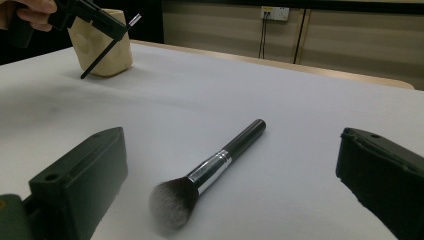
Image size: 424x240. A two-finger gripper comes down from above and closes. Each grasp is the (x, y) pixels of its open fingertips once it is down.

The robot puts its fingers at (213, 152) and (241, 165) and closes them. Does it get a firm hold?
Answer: Yes

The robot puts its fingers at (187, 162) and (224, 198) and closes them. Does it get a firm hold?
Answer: Yes

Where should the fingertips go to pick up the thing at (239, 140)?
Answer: [[207, 155], [237, 173]]

